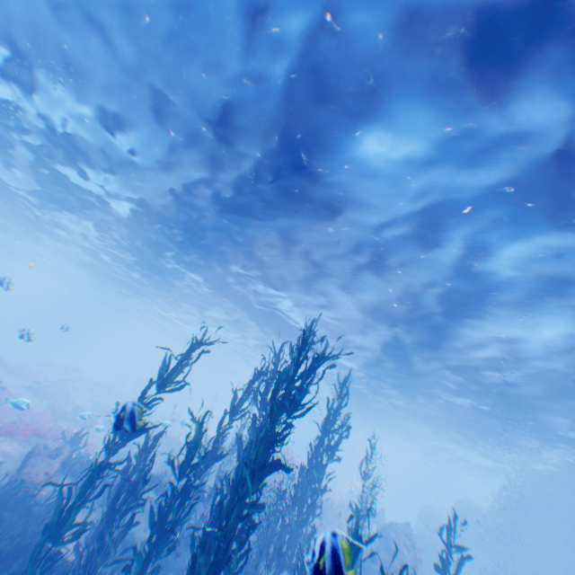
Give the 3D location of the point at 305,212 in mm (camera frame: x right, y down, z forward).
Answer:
(671, -2734, 10477)

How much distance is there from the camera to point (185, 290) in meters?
25.2

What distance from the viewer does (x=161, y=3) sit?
6645mm

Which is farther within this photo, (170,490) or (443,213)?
(170,490)

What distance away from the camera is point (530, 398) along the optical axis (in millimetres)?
15188

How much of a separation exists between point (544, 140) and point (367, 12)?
4.30 metres

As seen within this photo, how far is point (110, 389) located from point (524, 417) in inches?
1730

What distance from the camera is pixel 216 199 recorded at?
39.8 feet

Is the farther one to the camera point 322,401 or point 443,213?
point 322,401

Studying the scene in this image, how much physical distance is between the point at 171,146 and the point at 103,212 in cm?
1069

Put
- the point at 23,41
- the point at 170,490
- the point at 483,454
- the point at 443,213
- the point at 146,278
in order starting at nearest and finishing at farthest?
1. the point at 443,213
2. the point at 23,41
3. the point at 170,490
4. the point at 146,278
5. the point at 483,454

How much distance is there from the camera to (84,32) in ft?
26.7

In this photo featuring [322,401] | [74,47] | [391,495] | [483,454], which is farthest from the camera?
[322,401]

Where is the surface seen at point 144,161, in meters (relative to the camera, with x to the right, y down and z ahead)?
(-5.97, -5.26, 11.98)

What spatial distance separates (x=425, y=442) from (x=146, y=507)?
34916 mm

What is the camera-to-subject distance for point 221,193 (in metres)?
11.6

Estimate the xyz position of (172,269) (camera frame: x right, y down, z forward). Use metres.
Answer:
(-8.78, -1.40, 21.88)

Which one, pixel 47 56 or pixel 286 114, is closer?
pixel 286 114

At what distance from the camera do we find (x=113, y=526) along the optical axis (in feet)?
21.7

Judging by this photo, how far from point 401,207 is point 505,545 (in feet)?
108

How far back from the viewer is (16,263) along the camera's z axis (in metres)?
60.3

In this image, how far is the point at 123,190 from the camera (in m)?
14.8

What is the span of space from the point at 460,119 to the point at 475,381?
49.6ft
